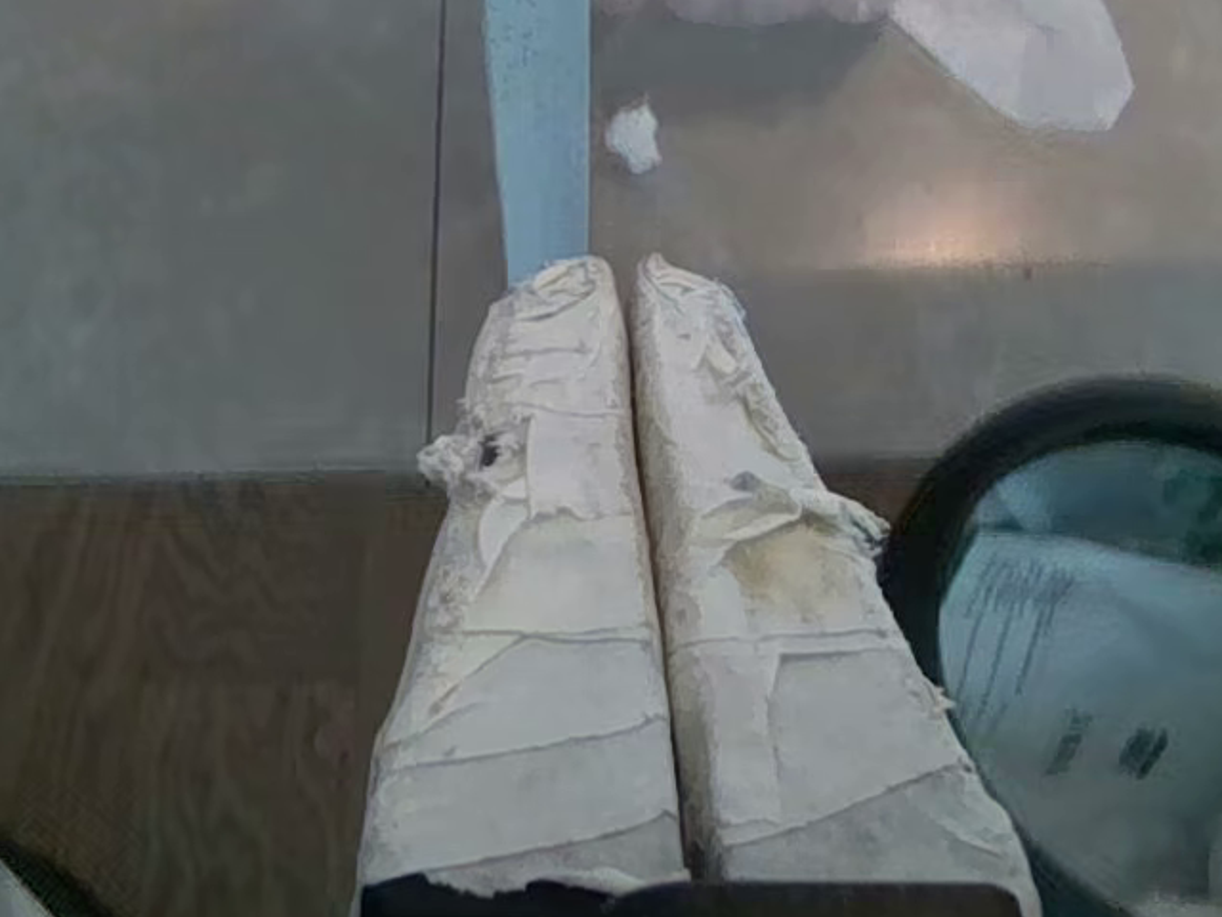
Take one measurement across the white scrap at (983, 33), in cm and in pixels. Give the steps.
Actual size ≈ 16.5 cm
Edges: (907, 32), (1117, 36)
Apparent size = √((1117 − 907)² + (36 − 32)²) = 210 px
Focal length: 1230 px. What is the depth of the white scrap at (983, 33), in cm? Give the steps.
Depth = focal length × actual size / apparent size = 1230 × 16.5 / 210 = 96.6 cm
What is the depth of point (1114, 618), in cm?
51.8
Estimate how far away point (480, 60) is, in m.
0.955
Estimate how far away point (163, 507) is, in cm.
79.5
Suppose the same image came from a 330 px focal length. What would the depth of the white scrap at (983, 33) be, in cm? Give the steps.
Depth = focal length × actual size / apparent size = 330 × 16.5 / 210 = 25.9 cm
